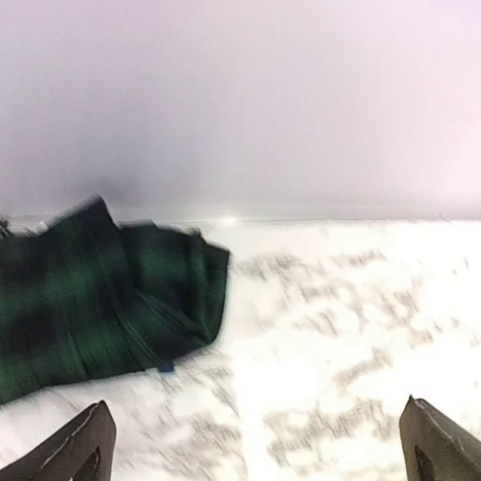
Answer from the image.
In this picture, how far from the camera is the plaid cloth at (86, 300)? In inches, please. Number only.
13.2
lateral delta fingertips to the plaid cloth at (86, 300)
In inches, please. Number only. Count left as positive.
7.0
